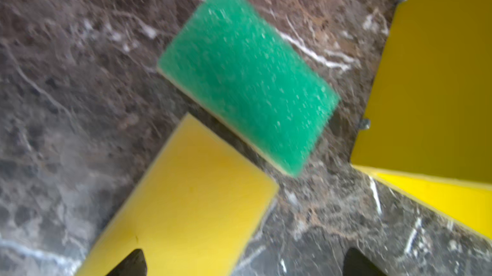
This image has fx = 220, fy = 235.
Q: Which of the bright green sponge located at [228, 60] or the yellow sponge located at [192, 210] sits with a smaller gap to the image's upper border? Answer in JSON.
A: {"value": "the bright green sponge"}
Q: If the photo is trimmed a little at a time from the bottom, which of the yellow sponge located at [192, 210] or the bright green sponge located at [228, 60] gets cut off first? Answer in JSON.
A: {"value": "the yellow sponge"}
